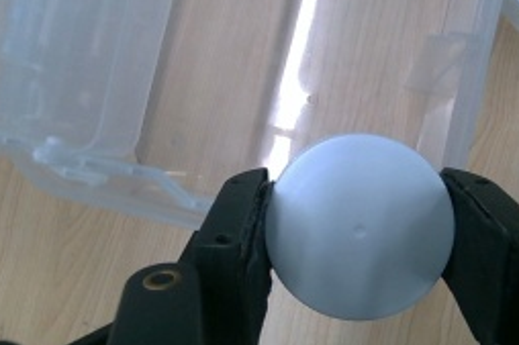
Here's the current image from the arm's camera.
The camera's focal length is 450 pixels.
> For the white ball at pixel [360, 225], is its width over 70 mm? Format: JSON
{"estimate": false}
